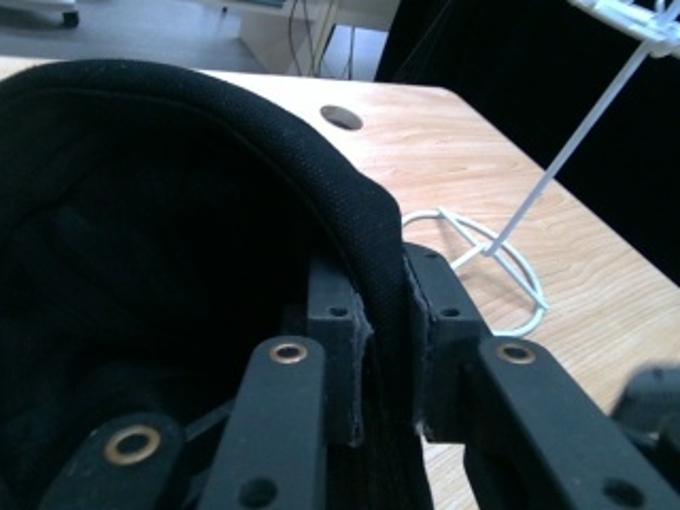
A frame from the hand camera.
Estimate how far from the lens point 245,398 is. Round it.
0.06 m
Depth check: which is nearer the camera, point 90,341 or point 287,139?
point 287,139
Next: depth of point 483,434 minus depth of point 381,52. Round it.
-1.69 m
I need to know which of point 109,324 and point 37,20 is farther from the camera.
point 37,20
